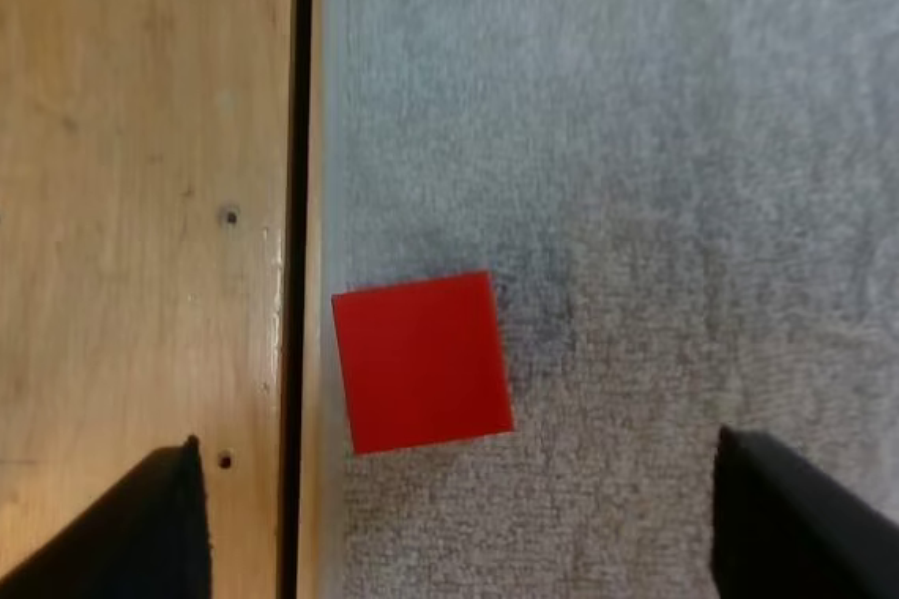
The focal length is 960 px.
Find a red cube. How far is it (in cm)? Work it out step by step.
Pixel: (423, 363)
Edges: (410, 282), (435, 444)
Apparent span = √((435 − 410)² + (444 − 282)²) = 164 px
Actual span ≈ 3.9 cm
Depth = focal length × actual span / apparent span = 960 × 3.9 / 164 = 22.8 cm
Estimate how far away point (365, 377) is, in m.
0.231
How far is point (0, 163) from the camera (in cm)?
28.1
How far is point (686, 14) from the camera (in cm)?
27.5
